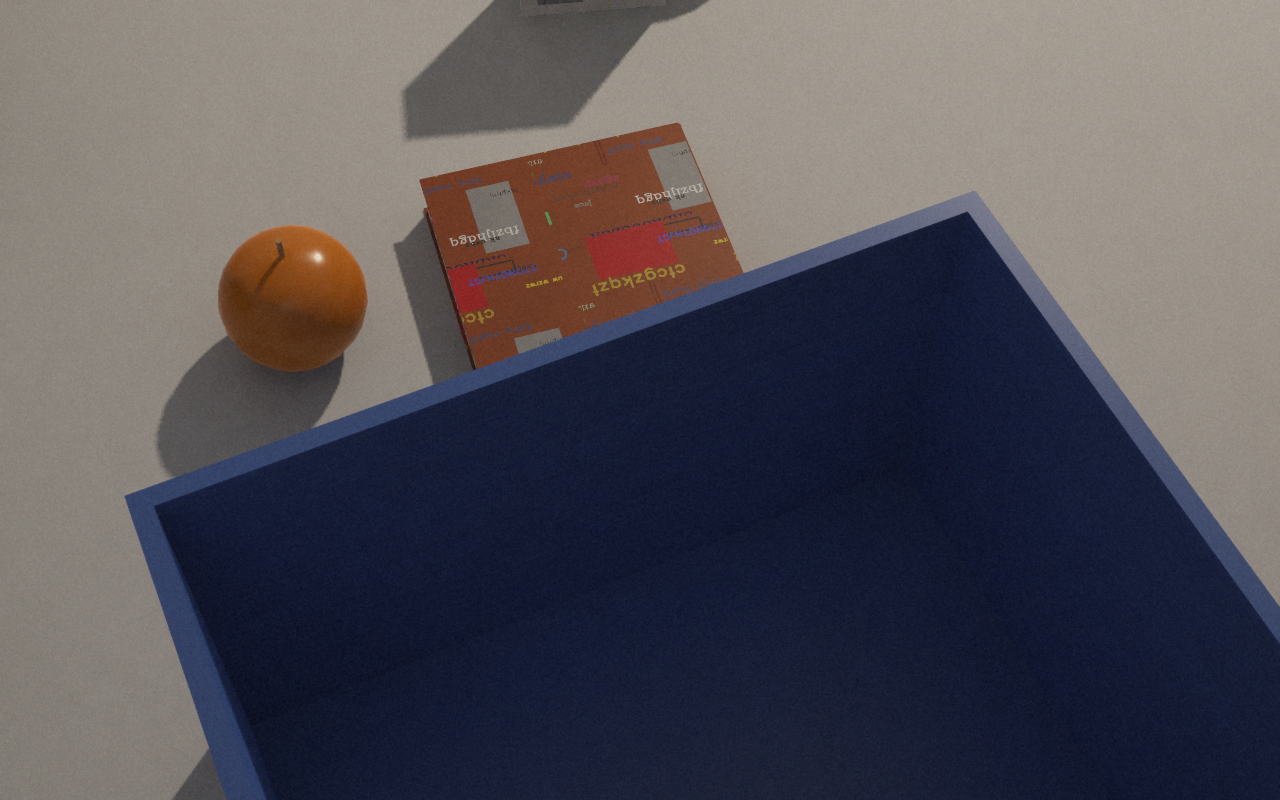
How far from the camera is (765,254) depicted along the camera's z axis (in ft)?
2.636

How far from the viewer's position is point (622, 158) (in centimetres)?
80.7

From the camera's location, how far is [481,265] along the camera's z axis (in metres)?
0.771

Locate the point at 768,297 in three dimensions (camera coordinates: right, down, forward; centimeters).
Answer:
(4.3, -3.4, 58.7)

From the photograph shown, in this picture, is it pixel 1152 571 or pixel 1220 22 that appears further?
pixel 1220 22

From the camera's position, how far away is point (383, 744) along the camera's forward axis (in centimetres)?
66.5

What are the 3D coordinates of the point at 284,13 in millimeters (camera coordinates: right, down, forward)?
(-181, -197, 888)

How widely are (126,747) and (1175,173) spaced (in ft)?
1.766

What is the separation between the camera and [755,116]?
85.1 centimetres

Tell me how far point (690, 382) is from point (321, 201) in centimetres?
28.3

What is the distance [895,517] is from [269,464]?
288 mm

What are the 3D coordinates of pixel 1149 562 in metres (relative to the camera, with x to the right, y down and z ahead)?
(0.165, 0.053, 0.564)

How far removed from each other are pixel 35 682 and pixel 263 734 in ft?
0.311

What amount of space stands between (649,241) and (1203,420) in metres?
0.254

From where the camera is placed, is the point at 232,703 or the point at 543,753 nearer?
the point at 232,703

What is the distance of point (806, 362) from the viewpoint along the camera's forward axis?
63.2 centimetres

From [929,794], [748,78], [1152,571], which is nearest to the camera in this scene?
[1152,571]

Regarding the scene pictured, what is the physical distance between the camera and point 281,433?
0.747 m

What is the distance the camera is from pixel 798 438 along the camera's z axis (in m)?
0.676

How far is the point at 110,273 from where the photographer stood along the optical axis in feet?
2.606

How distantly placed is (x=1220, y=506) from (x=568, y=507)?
0.284 meters

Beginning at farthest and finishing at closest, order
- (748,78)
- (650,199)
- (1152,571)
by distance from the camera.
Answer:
(748,78)
(650,199)
(1152,571)
